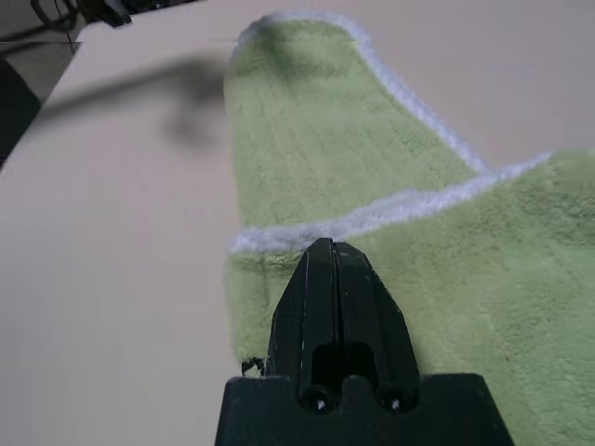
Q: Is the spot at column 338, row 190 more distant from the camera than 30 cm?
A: no
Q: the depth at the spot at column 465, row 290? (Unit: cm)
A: 11.7
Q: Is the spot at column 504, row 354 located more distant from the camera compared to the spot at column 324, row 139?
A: no
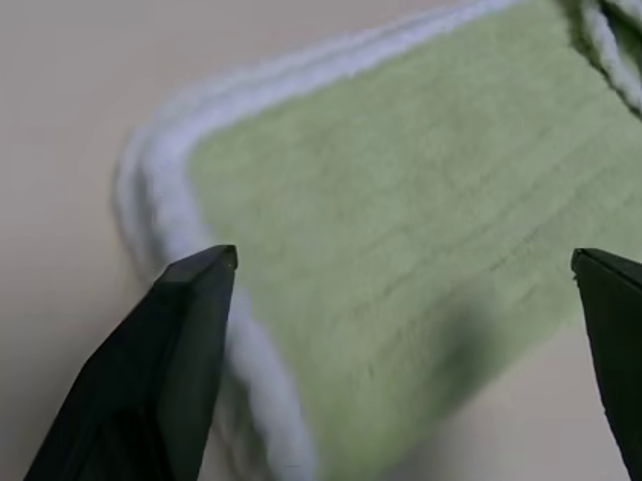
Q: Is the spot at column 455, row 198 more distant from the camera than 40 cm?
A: no
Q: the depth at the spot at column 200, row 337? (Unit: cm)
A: 9.9
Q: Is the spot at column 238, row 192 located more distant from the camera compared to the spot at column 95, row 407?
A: yes
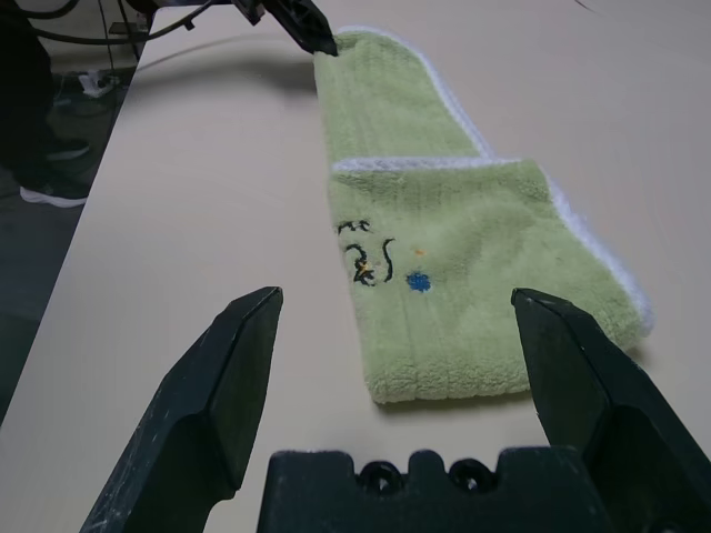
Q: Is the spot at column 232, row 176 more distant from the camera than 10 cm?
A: yes
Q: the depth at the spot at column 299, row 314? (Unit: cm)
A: 20.2
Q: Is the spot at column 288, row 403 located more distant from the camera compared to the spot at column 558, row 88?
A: no
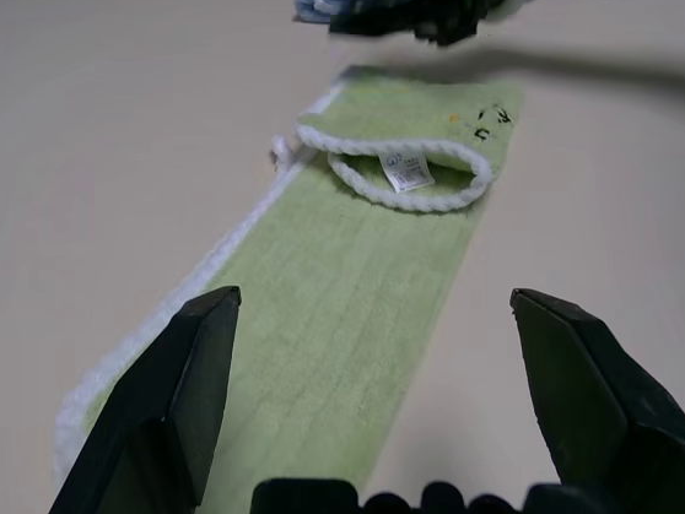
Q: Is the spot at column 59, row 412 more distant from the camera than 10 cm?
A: yes
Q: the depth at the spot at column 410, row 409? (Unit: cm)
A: 18.5
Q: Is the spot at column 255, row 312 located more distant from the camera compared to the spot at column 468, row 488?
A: yes
